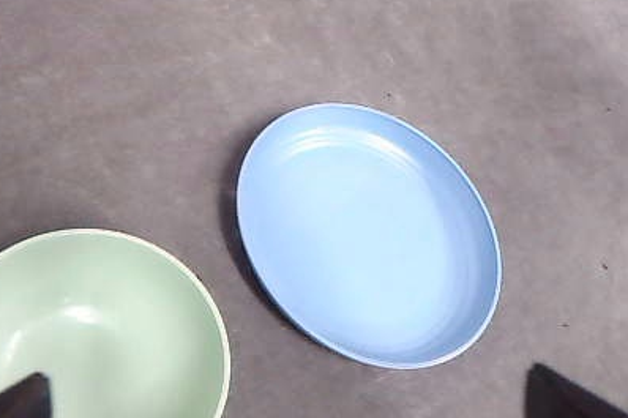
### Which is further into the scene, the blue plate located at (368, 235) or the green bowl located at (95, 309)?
It's the blue plate.

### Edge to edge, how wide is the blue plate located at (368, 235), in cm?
Looks like 20.0 cm.

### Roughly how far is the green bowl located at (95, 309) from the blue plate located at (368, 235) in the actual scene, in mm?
approx 198 mm

